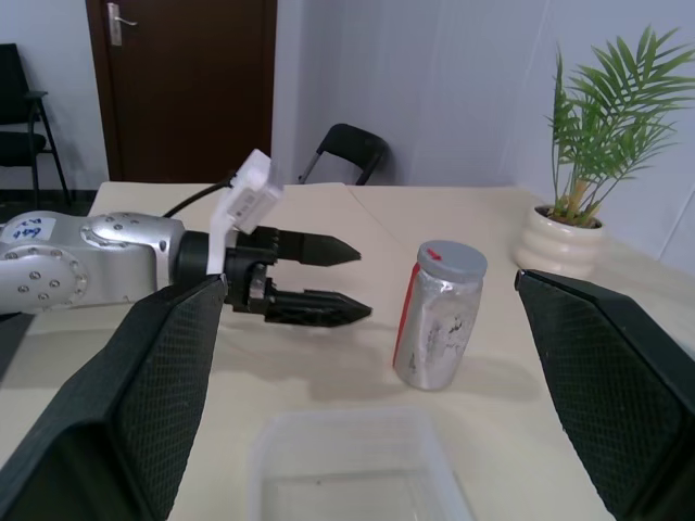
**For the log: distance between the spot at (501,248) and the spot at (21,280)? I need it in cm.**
56.0 centimetres.

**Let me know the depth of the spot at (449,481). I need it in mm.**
242 millimetres.

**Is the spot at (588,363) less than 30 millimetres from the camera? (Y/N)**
N.

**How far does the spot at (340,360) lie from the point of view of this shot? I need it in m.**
0.349 metres.

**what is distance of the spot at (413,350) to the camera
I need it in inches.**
12.7 inches.

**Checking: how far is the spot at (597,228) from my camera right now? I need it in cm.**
51.5 centimetres.

